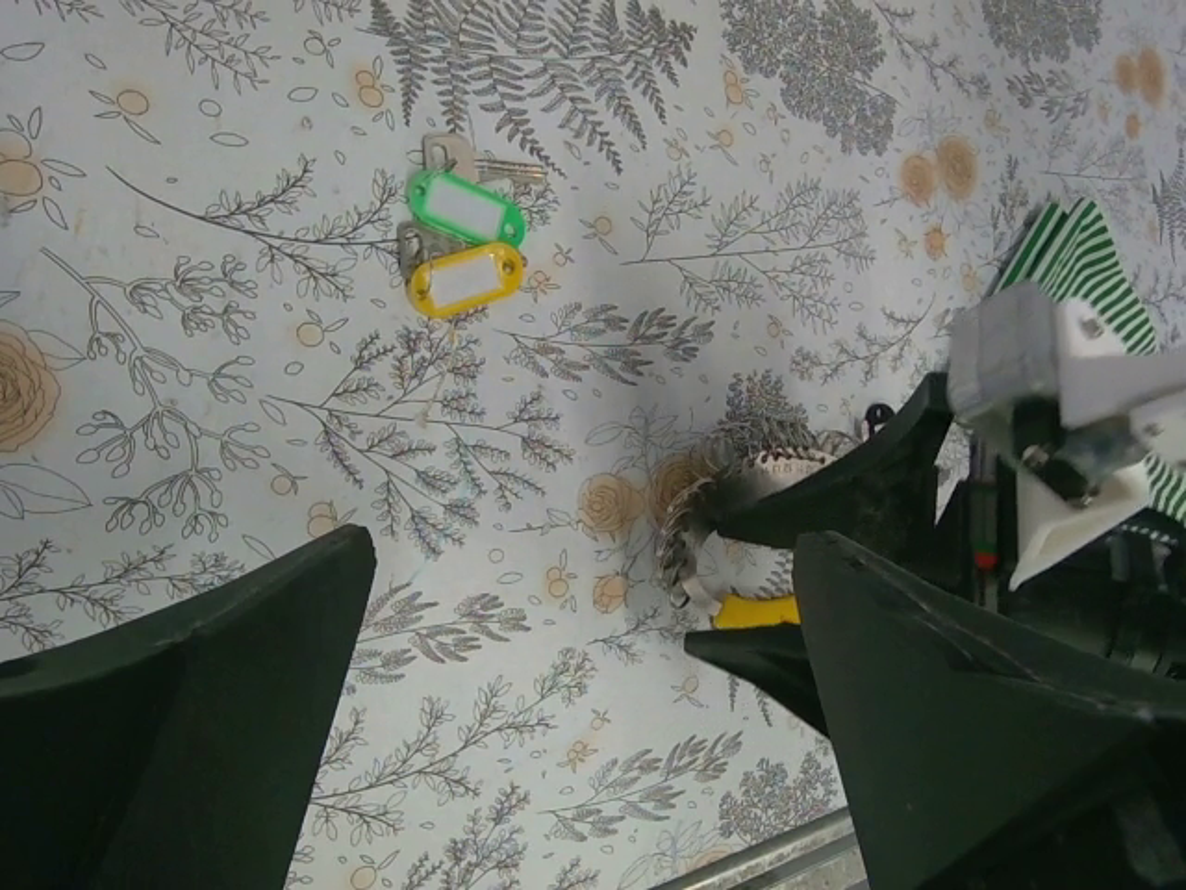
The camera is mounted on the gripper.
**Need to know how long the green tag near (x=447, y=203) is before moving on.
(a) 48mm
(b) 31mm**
a

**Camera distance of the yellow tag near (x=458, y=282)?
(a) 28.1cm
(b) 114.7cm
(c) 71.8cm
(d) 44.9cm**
a

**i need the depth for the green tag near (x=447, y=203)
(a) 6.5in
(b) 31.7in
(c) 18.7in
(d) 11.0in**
d

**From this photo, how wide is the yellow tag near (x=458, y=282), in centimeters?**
2.1cm

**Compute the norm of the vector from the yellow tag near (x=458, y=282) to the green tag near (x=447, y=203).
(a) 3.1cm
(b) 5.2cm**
a

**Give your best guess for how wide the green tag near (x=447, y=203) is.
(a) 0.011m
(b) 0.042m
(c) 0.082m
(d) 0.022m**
d

